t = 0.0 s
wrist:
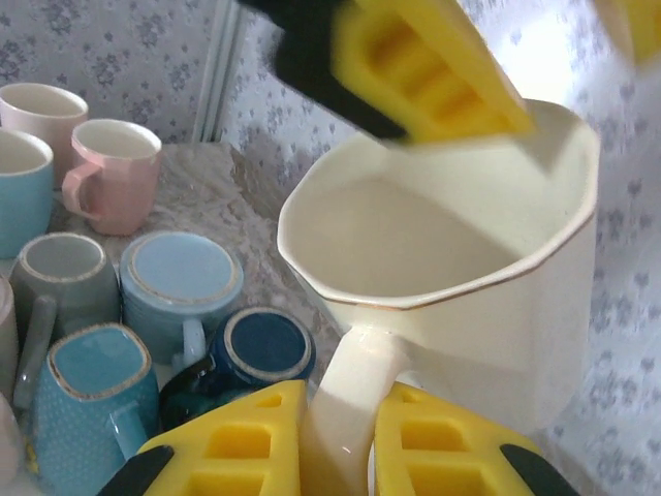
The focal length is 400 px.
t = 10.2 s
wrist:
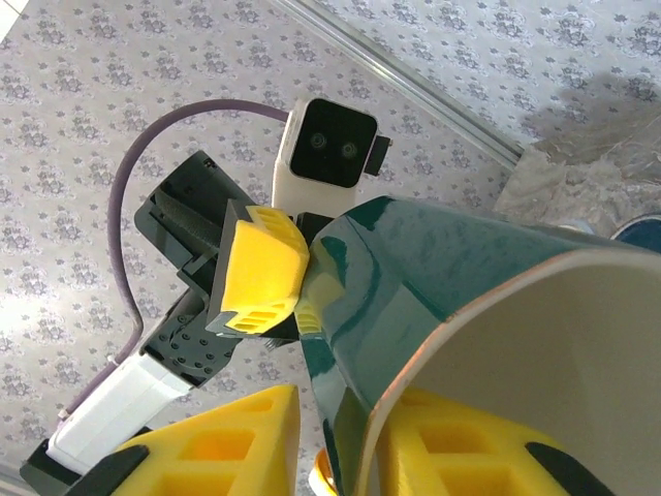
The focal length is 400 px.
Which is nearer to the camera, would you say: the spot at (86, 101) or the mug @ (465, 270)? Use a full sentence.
Depth-wise, of the spot at (86, 101) and the mug @ (465, 270), the nearer is the mug @ (465, 270).
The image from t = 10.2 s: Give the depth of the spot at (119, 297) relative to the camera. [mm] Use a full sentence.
The estimated depth of the spot at (119, 297) from the camera is 748 mm.
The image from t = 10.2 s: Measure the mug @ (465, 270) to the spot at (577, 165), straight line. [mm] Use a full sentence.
Between the mug @ (465, 270) and the spot at (577, 165), the distance is 689 mm.
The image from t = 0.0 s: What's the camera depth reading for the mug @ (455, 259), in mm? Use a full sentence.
The depth at the mug @ (455, 259) is 147 mm.
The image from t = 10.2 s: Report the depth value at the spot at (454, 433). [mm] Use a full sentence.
The range from the camera to the spot at (454, 433) is 71 mm.
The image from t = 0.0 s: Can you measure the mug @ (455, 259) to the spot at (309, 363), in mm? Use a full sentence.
The real-world distance between the mug @ (455, 259) and the spot at (309, 363) is approximately 201 mm.
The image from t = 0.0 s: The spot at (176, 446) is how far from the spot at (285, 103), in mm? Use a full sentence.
Going straight from the spot at (285, 103) to the spot at (176, 446) covers 631 mm.
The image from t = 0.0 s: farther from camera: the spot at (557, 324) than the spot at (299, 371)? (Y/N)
N.
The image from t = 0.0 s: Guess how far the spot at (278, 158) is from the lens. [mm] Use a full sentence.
Judging by eye, the spot at (278, 158) is 674 mm from the camera.
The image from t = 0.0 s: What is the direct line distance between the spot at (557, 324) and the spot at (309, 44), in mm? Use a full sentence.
In the real scene, the spot at (557, 324) and the spot at (309, 44) are separated by 79 mm, point to point.
